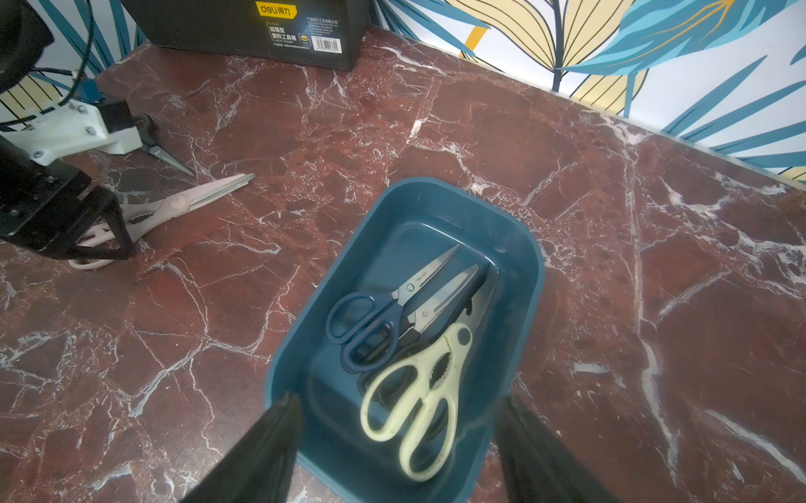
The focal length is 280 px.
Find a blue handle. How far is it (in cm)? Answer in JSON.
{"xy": [387, 322], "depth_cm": 26.4}
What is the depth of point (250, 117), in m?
0.40
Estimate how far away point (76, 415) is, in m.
0.26
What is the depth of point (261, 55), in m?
0.44
